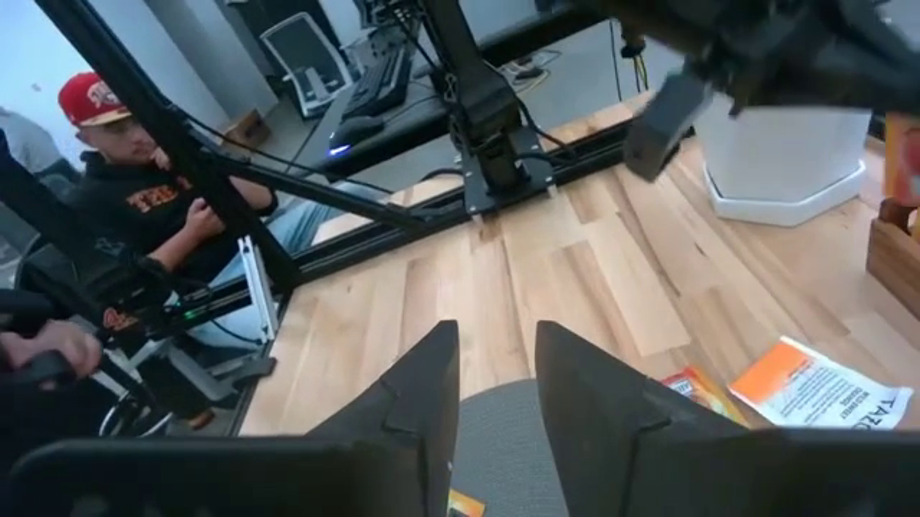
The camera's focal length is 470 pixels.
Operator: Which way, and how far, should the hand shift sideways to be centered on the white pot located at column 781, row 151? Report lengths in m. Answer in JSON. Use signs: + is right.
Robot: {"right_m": 0.257}
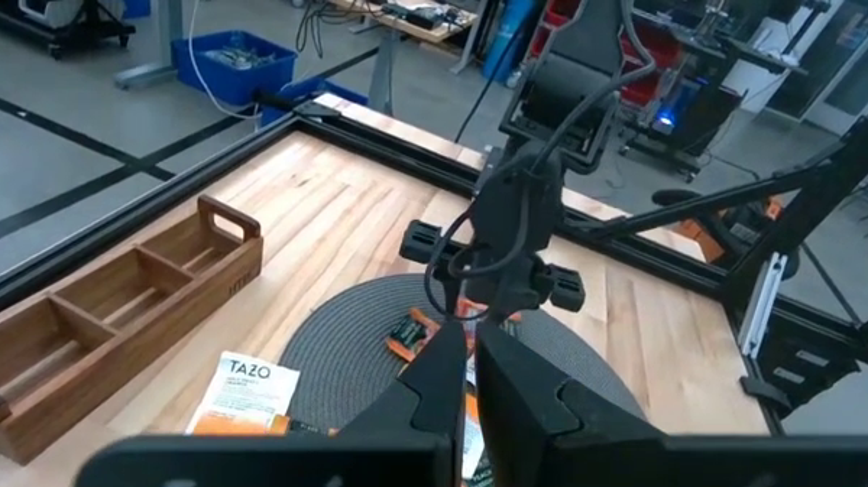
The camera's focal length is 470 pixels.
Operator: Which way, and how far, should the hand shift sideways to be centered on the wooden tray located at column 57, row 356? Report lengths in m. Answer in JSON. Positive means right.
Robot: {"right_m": -0.295}
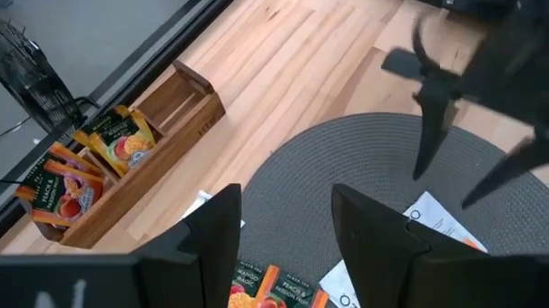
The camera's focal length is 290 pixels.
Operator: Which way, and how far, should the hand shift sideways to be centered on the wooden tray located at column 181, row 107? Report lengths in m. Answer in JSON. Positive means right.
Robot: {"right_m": -0.123}
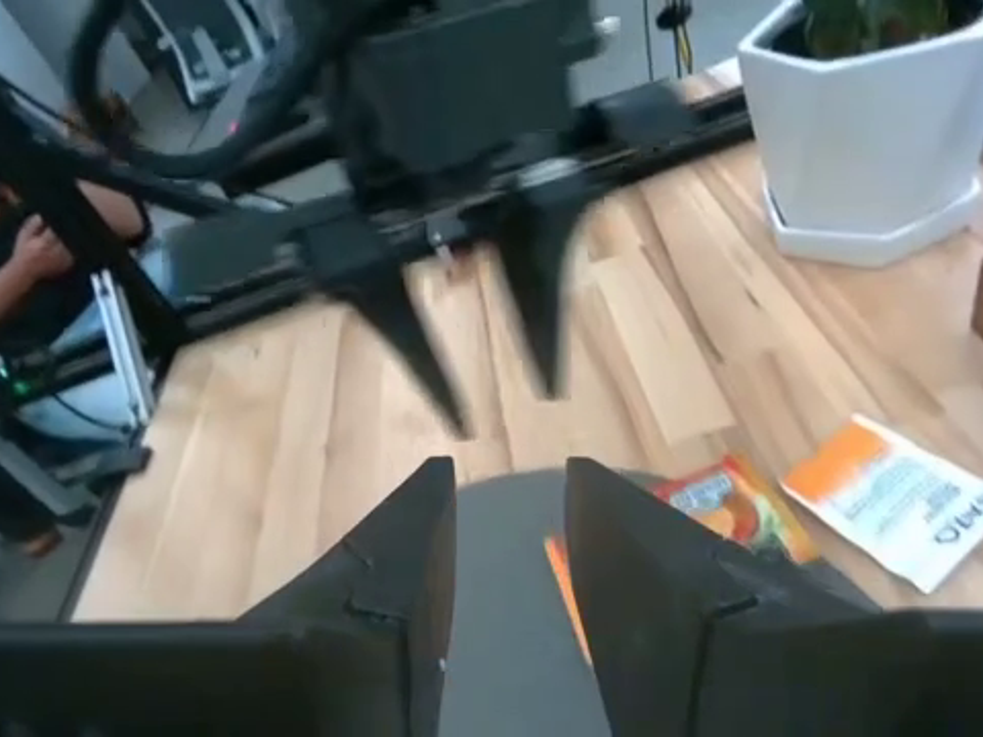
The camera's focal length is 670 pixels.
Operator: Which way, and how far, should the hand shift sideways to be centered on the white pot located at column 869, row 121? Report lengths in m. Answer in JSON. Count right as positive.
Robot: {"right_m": 0.225}
